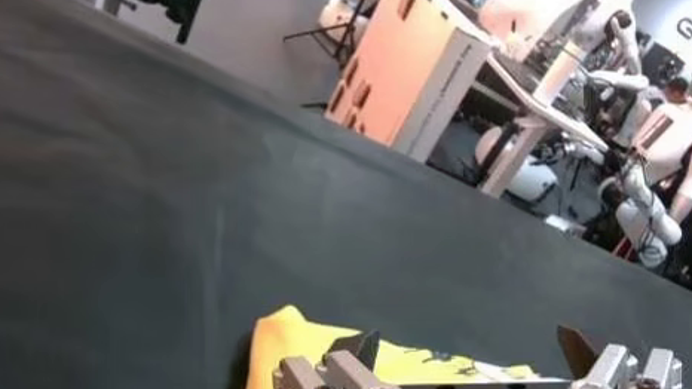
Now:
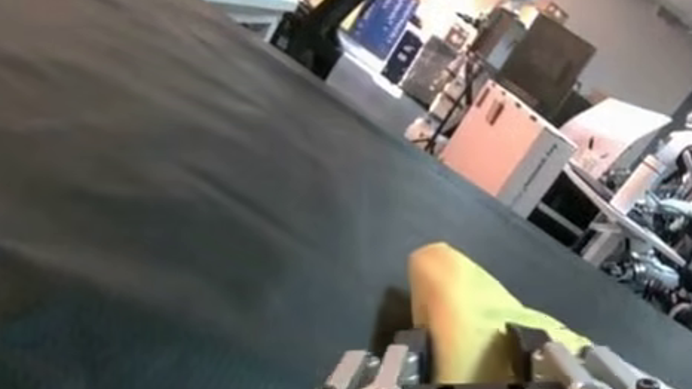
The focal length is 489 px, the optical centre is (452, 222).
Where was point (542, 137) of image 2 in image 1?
[455, 39]
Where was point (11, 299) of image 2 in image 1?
out of view
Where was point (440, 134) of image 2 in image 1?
[359, 15]
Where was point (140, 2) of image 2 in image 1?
out of view
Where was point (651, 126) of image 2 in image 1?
out of view
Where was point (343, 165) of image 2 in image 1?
[196, 183]
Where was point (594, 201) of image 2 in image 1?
[518, 94]
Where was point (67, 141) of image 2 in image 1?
out of view
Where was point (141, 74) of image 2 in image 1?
out of view
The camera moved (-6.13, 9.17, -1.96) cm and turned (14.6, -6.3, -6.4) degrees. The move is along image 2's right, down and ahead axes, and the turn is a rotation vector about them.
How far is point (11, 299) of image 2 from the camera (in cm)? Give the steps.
In image 1: out of view, so can't triangulate
Estimated depth: about 14.0 cm
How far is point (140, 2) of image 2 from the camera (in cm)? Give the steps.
In image 1: out of view, so can't triangulate
Estimated depth: about 40.6 cm
